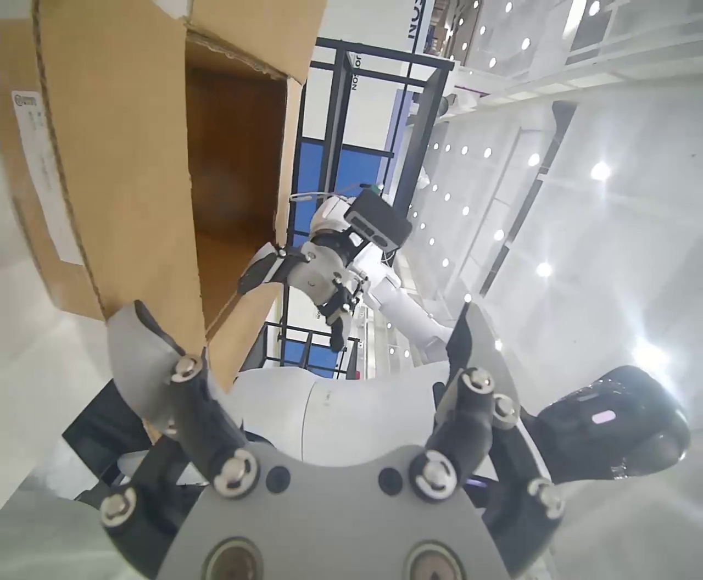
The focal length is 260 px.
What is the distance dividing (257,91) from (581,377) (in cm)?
510.4

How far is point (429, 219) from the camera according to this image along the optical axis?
6.434m

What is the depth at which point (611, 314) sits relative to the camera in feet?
10.714

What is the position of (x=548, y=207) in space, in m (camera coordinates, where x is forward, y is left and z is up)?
(4.028, -3.393, 1.397)

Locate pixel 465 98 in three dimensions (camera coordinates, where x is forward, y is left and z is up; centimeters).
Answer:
(472.3, -243.3, 368.2)

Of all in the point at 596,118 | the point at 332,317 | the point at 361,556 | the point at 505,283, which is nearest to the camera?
the point at 361,556

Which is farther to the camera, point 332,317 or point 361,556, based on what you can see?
point 332,317

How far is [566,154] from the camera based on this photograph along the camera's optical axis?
373.8 cm

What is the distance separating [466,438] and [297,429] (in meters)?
0.516

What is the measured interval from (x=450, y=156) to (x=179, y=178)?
703.5 cm

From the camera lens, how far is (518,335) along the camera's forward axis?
14.814ft

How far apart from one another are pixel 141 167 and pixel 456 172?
6.858 meters

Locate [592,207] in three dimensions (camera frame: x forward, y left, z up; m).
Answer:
(3.453, -3.607, 1.221)

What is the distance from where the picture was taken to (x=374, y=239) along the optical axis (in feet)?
0.931

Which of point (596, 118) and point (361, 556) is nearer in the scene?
point (361, 556)

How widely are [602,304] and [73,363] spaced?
5.008 m

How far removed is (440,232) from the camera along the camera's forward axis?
6201mm

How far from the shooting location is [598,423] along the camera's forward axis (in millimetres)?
430

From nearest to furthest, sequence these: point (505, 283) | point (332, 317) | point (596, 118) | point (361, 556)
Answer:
point (361, 556) < point (332, 317) < point (596, 118) < point (505, 283)

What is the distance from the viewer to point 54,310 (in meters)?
0.247

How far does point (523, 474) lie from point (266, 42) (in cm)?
31.7

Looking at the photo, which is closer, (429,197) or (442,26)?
(442,26)

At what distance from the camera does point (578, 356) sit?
3641 mm
